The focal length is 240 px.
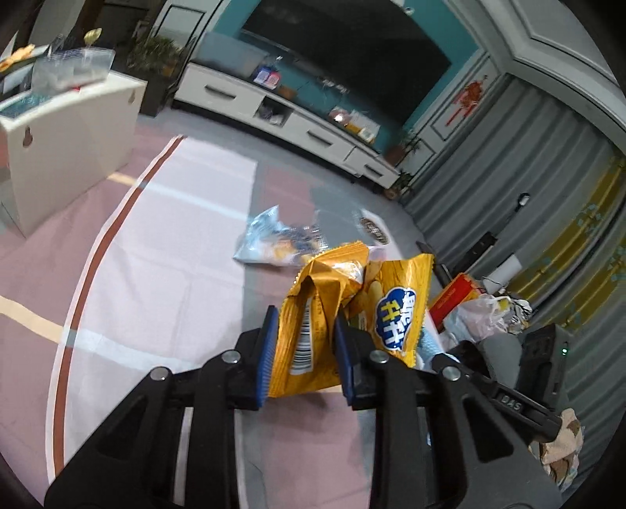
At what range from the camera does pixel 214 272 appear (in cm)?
23.1

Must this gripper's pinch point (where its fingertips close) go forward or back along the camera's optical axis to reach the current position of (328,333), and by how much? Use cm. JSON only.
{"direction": "back", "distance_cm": 2.1}

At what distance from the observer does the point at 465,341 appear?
0.435 meters

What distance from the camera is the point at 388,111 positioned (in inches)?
72.60

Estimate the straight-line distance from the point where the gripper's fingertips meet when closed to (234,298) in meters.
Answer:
0.117

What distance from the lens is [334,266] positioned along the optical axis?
4.91 inches

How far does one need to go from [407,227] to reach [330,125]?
50.35 inches

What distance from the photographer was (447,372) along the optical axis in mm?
62

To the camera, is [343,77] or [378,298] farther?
[343,77]

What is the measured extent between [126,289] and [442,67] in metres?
2.662

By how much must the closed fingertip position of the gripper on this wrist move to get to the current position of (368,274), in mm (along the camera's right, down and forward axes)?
(37, -22, 3)

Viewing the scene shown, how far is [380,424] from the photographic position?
5.1 cm

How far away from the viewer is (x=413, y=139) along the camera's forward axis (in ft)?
6.894

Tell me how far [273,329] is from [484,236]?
82.34 inches

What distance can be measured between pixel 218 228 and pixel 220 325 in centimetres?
12.4

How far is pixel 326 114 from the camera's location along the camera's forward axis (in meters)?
1.782

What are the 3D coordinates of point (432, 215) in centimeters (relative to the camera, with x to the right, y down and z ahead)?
(143.5, -40.4, 238.1)

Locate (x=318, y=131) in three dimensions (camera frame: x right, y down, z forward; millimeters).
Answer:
(110, -925, 1684)

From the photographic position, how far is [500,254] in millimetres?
1619

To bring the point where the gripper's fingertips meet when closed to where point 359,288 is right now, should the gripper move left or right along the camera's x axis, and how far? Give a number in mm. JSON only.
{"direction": "right", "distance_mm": 31}

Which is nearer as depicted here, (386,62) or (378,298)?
(378,298)

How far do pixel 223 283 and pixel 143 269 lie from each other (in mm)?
83

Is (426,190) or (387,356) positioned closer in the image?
(387,356)

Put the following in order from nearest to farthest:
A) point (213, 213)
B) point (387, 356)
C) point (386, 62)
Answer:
point (387, 356), point (213, 213), point (386, 62)

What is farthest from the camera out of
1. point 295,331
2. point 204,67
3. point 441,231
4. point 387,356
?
point 441,231

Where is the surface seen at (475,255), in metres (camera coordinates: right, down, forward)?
(1.432, 0.030, 1.628)

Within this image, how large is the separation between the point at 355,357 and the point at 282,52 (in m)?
2.036
